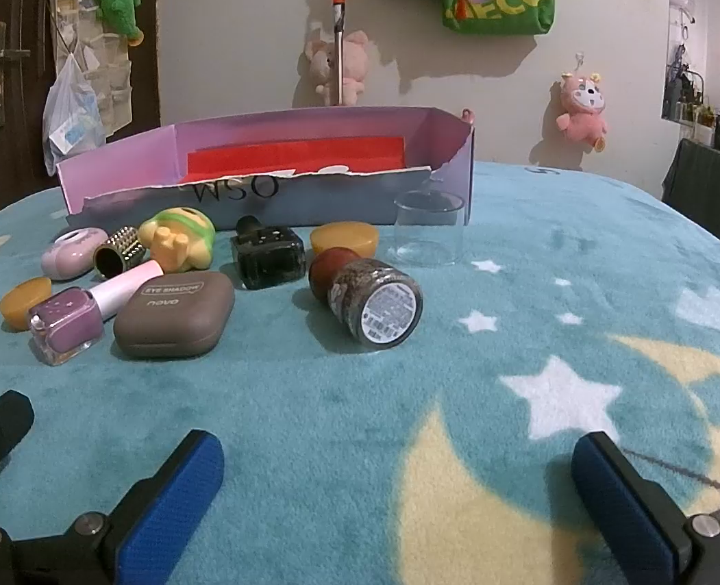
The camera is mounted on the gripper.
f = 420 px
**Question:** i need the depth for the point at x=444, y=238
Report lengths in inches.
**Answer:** 8.6 inches

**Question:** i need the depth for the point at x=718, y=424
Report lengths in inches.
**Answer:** 4.0 inches

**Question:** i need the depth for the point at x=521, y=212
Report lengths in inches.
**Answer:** 12.0 inches

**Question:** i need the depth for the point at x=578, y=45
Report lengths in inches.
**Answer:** 40.2 inches

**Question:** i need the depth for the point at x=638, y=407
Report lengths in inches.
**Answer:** 4.6 inches

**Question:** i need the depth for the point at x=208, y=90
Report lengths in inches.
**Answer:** 49.6 inches

